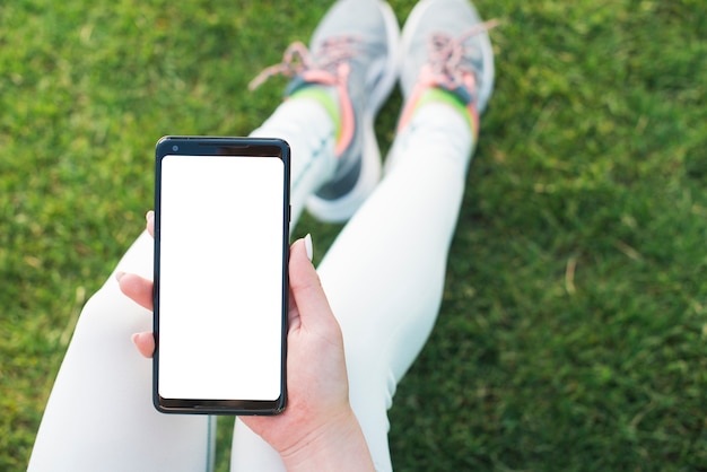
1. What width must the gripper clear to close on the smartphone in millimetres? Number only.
84
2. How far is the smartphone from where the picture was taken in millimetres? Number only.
613
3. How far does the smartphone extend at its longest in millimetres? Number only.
175
